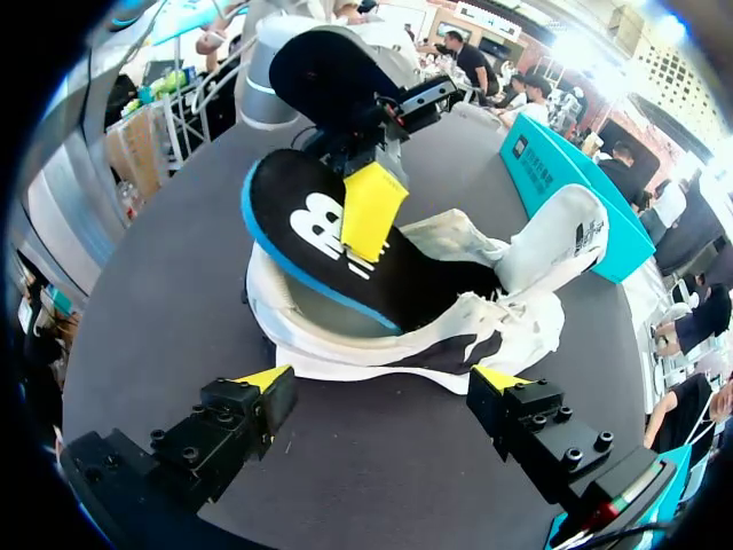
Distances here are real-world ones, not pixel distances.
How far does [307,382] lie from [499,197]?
419mm

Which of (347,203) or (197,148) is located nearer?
(347,203)

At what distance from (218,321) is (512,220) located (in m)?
0.43

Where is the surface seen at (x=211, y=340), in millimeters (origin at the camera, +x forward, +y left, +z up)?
(171, 154, -53)

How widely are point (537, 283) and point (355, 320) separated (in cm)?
9.1

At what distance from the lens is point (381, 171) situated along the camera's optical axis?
9.9 cm

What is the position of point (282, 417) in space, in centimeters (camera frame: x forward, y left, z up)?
(8.5, 4.3, -5.8)

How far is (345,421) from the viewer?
6.53 inches

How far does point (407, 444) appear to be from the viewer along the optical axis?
16.4 cm

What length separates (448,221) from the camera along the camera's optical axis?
5.45 inches

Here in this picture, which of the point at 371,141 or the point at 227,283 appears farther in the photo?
the point at 227,283

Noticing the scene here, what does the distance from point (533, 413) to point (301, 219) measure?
0.353 feet

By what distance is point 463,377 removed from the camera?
0.577 feet

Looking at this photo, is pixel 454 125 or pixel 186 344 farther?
pixel 454 125

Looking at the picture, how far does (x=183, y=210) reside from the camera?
237 mm

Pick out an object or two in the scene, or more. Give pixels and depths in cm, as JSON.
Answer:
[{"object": "insole", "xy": [307, 235], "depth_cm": 8.5}, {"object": "shoe", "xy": [458, 314], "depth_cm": 11.3}]

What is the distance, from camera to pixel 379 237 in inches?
4.20

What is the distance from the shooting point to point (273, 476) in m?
0.13
